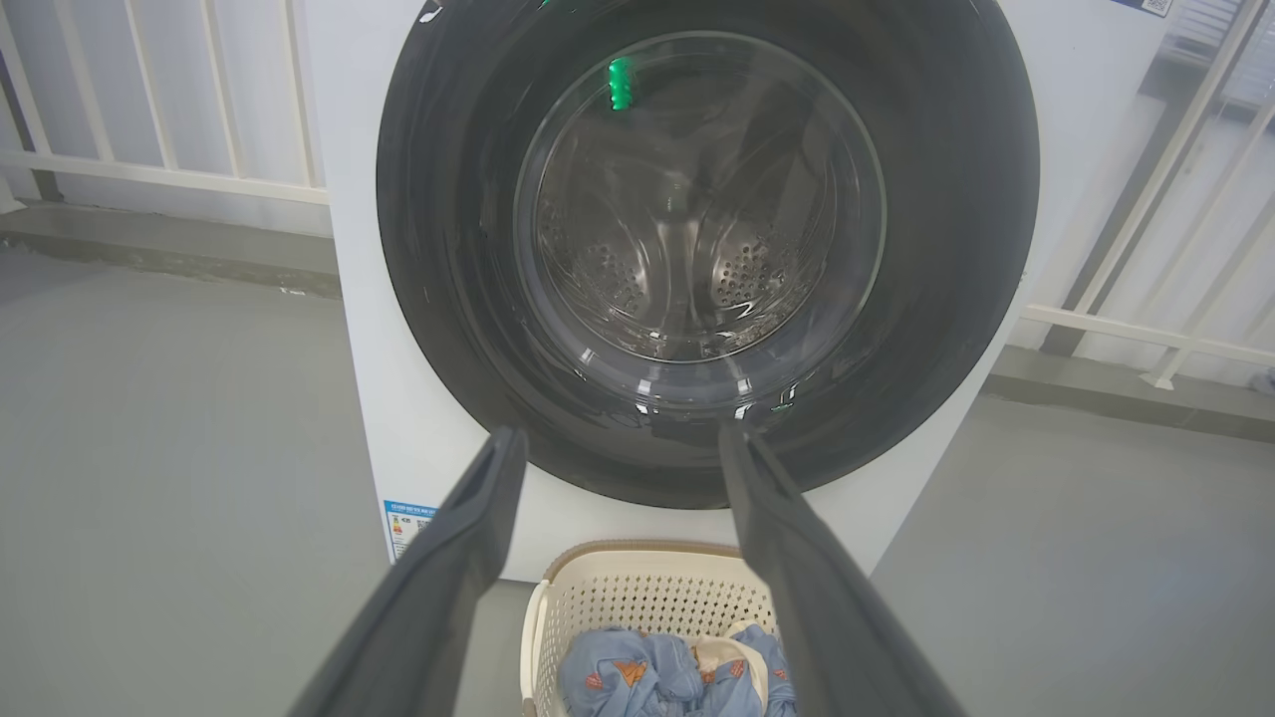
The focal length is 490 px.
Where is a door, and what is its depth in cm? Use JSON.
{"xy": [957, 200], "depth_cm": 32.8}
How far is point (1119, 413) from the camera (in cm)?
118.6
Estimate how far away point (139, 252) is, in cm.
111.9
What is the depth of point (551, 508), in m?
0.53
